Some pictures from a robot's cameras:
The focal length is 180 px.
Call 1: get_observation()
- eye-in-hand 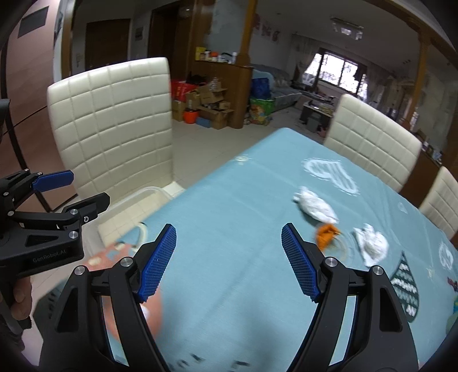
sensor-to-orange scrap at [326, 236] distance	8.8 in.
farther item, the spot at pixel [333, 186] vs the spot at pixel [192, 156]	The spot at pixel [192, 156].
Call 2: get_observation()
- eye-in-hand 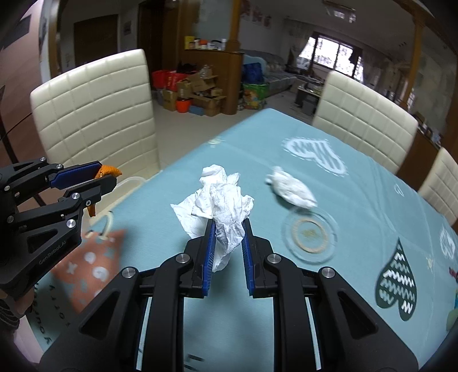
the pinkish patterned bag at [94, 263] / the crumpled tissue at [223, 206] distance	7.5 in.
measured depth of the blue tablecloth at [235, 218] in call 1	10.2 in.
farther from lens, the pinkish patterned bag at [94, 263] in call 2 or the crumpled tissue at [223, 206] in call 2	The pinkish patterned bag.
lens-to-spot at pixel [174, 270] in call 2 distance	2.6 in.
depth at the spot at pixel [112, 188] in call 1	19.8 in.
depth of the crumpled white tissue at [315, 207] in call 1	10.2 in.
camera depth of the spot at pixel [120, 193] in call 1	21.2 in.
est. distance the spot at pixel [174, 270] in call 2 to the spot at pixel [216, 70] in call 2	92.8 in.
